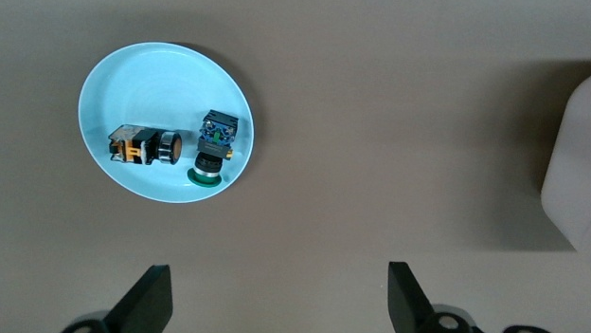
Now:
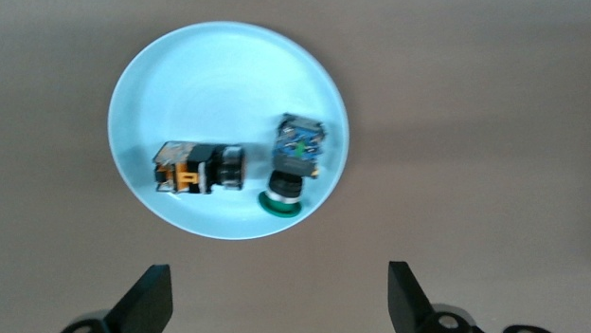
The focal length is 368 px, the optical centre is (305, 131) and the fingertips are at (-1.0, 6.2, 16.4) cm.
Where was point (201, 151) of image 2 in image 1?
[145, 133]
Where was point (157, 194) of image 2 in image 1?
[111, 162]
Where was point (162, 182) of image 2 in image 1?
[115, 154]
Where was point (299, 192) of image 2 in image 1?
[219, 169]
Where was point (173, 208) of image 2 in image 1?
[124, 174]
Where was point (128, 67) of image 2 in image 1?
[94, 69]
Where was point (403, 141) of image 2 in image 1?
[301, 137]
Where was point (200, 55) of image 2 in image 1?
[150, 63]
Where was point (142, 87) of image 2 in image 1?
[105, 84]
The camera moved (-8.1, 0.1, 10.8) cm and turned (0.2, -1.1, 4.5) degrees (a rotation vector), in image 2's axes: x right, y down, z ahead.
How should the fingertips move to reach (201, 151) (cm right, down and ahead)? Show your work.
In image 1: (145, 133)
Lens distortion: small
Without the rotation = (145, 133) rotated by (-0.2, 1.1, -4.5) degrees = (154, 146)
Shift in x = 154 - 201 = -47 px
Pixels from centre = 154 - 305 = -151 px
Depth = (focal length · move right - pixels from centre · move ahead) / shift = (368 · (-8.1) - (-151) · 10.8) / (-47) = (-2980.8 - (-1630.8)) / (-47) = -1350 / (-47) = 28.7 cm
Right of the camera = (x - centre x) · depth / focal length = (201 - 305) · 28.7 / 368 = -8.1 cm
Down from the camera = (y - centre y) · depth / focal length = (151 - 131) · 28.7 / 368 = 1.6 cm
From the fingertips = (right, down, depth) - fingertips = (-8.1, 1.6, 28.7) - (-1.0, 6.2, 16.4) = (-7.1, -4.6, 12.3) cm
Between the fingers? no
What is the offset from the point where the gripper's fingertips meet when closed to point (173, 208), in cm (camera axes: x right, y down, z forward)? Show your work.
In image 1: (124, 174)
Lens distortion: small
Without the rotation = (124, 174) rotated by (-0.2, 1.1, -4.5) degrees = (137, 189)
Shift in x = 137 - 173 = -36 px
Pixels from centre = 137 - 305 = -168 px
Depth = (focal length · move right - pixels from centre · move ahead) / shift = (368 · (-8.1) - (-168) · 10.8) / (-36) = (-2980.8 - (-1814.4)) / (-36) = -1166.4 / (-36) = 32.4 cm
Right of the camera = (x - centre x) · depth / focal length = (173 - 305) · 32.4 / 368 = -11.6 cm
Down from the camera = (y - centre y) · depth / focal length = (208 - 131) · 32.4 / 368 = 6.8 cm
From the fingertips = (right, down, depth) - fingertips = (-11.6, 6.8, 32.4) - (-1.0, 6.2, 16.4) = (-10.6, 0.6, 16.0) cm
Between the fingers? no
